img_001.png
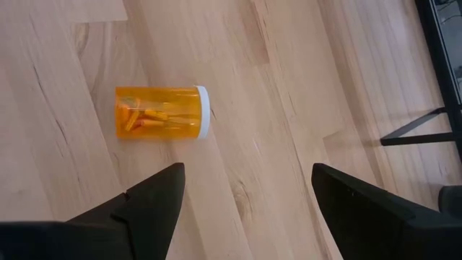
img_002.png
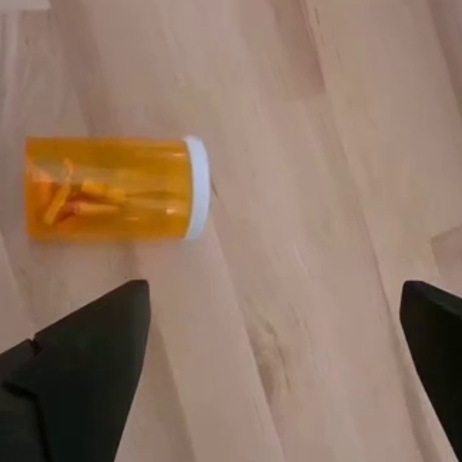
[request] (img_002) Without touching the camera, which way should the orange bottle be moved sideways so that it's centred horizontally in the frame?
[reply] Right
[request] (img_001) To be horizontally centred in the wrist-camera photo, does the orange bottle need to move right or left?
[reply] Right
